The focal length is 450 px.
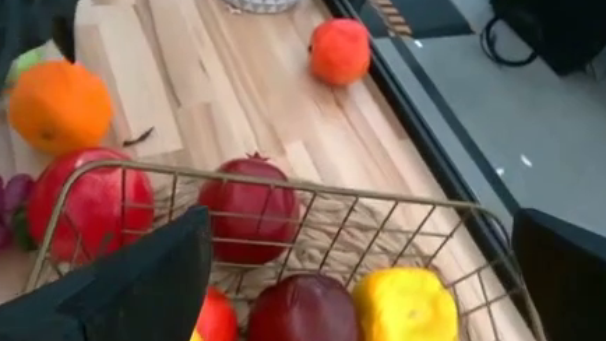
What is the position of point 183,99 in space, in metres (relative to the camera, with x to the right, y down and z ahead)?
(-0.120, -0.072, 0.463)

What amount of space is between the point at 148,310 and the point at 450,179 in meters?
0.452

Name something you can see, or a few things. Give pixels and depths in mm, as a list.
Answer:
- lemon (404, 320): 312 mm

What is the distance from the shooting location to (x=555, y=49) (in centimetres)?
215.4

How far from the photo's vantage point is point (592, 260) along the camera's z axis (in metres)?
0.079

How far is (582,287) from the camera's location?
8.2 centimetres

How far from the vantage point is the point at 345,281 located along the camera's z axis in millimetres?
396

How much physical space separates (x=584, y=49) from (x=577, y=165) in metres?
0.627

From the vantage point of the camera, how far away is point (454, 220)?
48.3 cm

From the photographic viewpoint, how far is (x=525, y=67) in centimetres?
213.5

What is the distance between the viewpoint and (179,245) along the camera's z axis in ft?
0.284

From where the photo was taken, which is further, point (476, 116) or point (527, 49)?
point (527, 49)

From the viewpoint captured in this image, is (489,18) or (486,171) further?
(489,18)

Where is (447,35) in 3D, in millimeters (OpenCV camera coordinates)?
(692, -644, 2104)

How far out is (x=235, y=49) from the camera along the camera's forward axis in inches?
20.57

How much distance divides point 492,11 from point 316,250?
2331 millimetres

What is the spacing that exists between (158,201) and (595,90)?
246.0 centimetres
